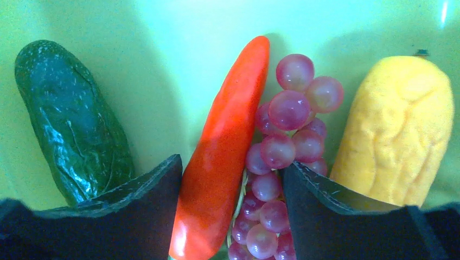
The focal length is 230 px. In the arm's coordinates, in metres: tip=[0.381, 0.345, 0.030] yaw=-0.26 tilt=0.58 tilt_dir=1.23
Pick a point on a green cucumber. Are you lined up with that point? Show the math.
Green cucumber: pixel (71, 119)
Spot straight below the gripper: (231, 157)
Offset right in the image: about -0.080 m
Offset up in the image: about 0.033 m
Image right, in the arm's axes = (cos(yaw), sin(yaw)) = (cos(-0.26), sin(-0.26)) = (0.966, -0.257)
Image up, in the arm's axes = (-sin(yaw), cos(yaw)) = (0.257, 0.966)
Move = offset right * image right + offset up * image up = -0.080 * (0.966, -0.257) + 0.033 * (0.257, 0.966) = (-0.069, 0.052) m
Target = tip + move = (0.381, 0.345) + (-0.069, 0.052) = (0.312, 0.397) m
Length of the move = sqrt((-0.069)^2 + 0.052^2) = 0.086 m
Lined up (within 0.02 m)? 0.086 >= 0.02, so no
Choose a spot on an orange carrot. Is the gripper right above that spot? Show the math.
Orange carrot: pixel (228, 140)
Spot straight below the gripper: (231, 157)
Offset right in the image: about -0.002 m
Offset up in the image: about 0.021 m
Image right, in the arm's axes = (cos(yaw), sin(yaw)) = (cos(-0.26), sin(-0.26)) = (0.966, -0.257)
Image up, in the arm's axes = (-sin(yaw), cos(yaw)) = (0.257, 0.966)
Move = offset right * image right + offset up * image up = -0.002 * (0.966, -0.257) + 0.021 * (0.257, 0.966) = (0.003, 0.021) m
Target = tip + move = (0.381, 0.345) + (0.003, 0.021) = (0.384, 0.366) m
Length of the move = sqrt(0.003^2 + 0.021^2) = 0.021 m
Lined up (within 0.02 m)? 0.021 >= 0.02, so no
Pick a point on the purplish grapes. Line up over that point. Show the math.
Purplish grapes: pixel (287, 146)
Spot straight below the gripper: (231, 157)
Offset right in the image: about 0.024 m
Offset up in the image: about 0.021 m
Image right, in the arm's axes = (cos(yaw), sin(yaw)) = (cos(-0.26), sin(-0.26)) = (0.966, -0.257)
Image up, in the arm's axes = (-sin(yaw), cos(yaw)) = (0.257, 0.966)
Move = offset right * image right + offset up * image up = 0.024 * (0.966, -0.257) + 0.021 * (0.257, 0.966) = (0.029, 0.014) m
Target = tip + move = (0.381, 0.345) + (0.029, 0.014) = (0.410, 0.359) m
Length of the move = sqrt(0.029^2 + 0.014^2) = 0.032 m
Lined up before the move (within 0.02 m)? 0.032 >= 0.02, so no
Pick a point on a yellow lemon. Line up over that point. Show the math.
Yellow lemon: pixel (396, 135)
Spot straight below the gripper: (231, 157)
Offset right in the image: about 0.083 m
Offset up in the image: about 0.023 m
Image right, in the arm's axes = (cos(yaw), sin(yaw)) = (cos(-0.26), sin(-0.26)) = (0.966, -0.257)
Image up, in the arm's axes = (-sin(yaw), cos(yaw)) = (0.257, 0.966)
Move = offset right * image right + offset up * image up = 0.083 * (0.966, -0.257) + 0.023 * (0.257, 0.966) = (0.086, 0.001) m
Target = tip + move = (0.381, 0.345) + (0.086, 0.001) = (0.467, 0.346) m
Length of the move = sqrt(0.086^2 + 0.001^2) = 0.086 m
Lined up before the move (within 0.02 m)? 0.086 >= 0.02, so no
